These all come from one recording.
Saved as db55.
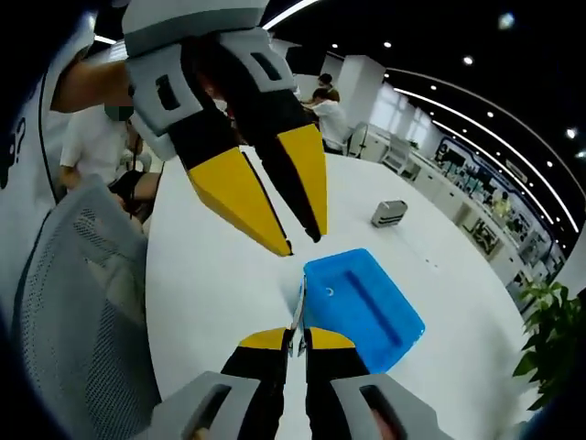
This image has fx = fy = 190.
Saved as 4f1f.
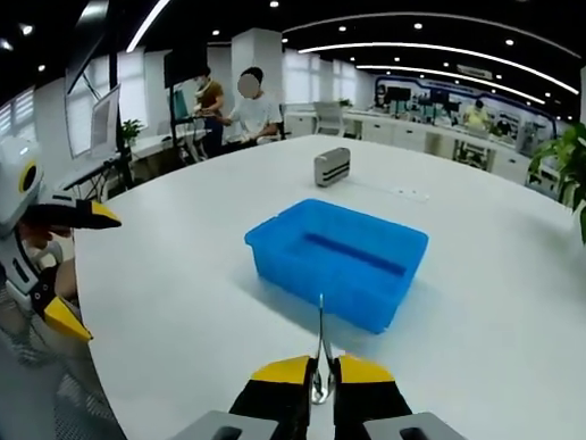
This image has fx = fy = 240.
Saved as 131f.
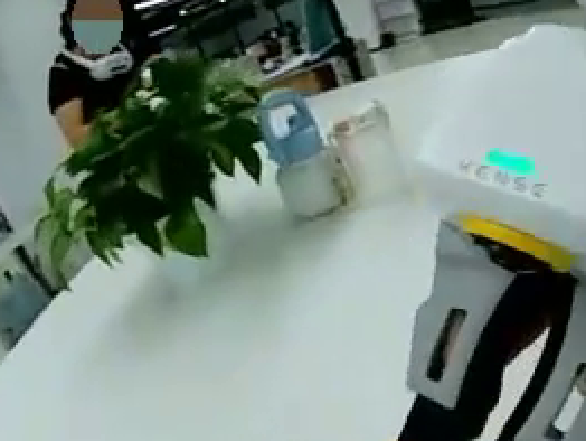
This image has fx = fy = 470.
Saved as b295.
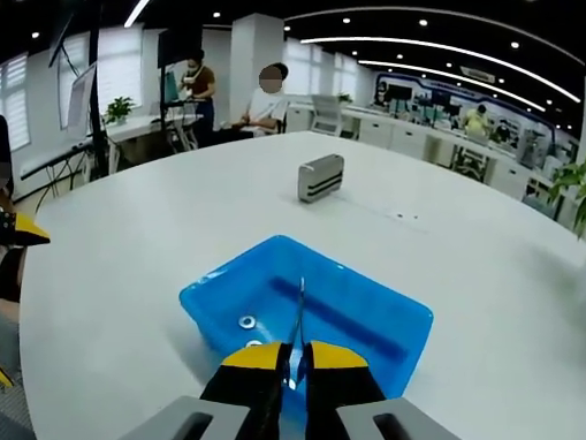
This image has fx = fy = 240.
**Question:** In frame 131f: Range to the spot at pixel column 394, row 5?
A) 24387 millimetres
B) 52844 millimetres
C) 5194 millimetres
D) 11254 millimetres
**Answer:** C

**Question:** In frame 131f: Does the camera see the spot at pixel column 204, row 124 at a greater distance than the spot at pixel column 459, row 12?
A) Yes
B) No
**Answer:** B

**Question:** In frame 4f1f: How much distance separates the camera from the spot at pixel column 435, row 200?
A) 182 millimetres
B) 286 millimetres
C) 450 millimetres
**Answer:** C

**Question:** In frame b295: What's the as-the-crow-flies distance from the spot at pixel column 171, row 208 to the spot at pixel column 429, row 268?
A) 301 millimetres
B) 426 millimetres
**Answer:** B

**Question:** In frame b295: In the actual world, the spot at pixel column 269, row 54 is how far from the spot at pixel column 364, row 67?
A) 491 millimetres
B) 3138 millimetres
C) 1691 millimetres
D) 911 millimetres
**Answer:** B

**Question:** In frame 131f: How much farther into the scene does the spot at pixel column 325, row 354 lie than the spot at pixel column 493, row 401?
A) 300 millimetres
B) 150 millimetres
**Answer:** A

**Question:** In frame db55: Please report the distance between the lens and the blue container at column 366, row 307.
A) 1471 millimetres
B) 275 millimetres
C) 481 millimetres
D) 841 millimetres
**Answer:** B

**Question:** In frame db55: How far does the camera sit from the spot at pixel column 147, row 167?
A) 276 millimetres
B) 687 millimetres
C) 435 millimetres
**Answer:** B

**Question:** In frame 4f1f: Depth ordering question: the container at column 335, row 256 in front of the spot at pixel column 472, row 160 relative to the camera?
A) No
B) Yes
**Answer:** B

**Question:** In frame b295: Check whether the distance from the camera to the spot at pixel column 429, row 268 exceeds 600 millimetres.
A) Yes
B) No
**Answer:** B

